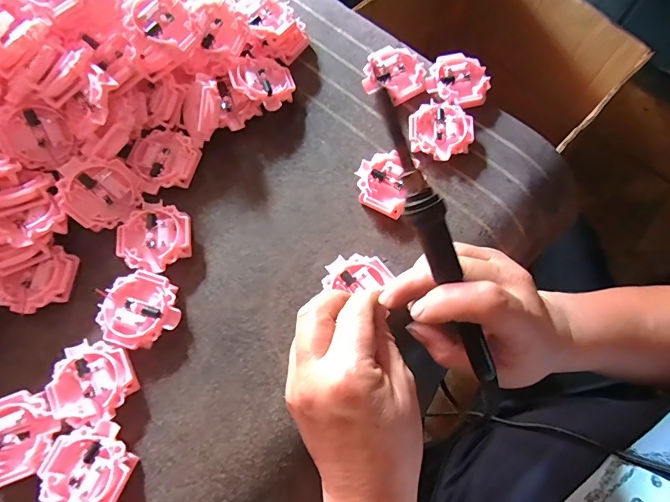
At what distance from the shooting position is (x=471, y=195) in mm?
323

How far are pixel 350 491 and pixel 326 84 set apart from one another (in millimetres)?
320

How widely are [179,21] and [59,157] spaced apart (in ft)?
0.47

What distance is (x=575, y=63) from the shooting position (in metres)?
0.68

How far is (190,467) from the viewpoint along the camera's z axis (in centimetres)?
27.4

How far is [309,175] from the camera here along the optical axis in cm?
33.8

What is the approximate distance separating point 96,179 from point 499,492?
409mm

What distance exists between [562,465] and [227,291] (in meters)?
0.30

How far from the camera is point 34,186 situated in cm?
30.9

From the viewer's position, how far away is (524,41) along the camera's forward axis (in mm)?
723

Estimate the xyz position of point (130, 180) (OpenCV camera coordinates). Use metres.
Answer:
(-0.157, -0.055, 0.326)

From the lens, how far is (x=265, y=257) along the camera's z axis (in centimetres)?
31.8

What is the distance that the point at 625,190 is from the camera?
3.333 feet

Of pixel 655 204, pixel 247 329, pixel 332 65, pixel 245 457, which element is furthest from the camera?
pixel 655 204

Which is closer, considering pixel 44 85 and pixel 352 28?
pixel 44 85

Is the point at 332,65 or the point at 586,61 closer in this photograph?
the point at 332,65

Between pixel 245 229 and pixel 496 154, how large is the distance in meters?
0.22

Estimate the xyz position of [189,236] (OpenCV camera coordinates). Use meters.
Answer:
(-0.109, -0.011, 0.317)

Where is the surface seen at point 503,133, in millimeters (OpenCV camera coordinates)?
(146, -101, 339)

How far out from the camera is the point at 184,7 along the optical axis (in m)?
0.33

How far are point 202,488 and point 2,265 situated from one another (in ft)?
0.69

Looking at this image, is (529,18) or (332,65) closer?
(332,65)

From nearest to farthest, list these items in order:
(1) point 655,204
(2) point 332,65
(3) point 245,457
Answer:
(3) point 245,457
(2) point 332,65
(1) point 655,204
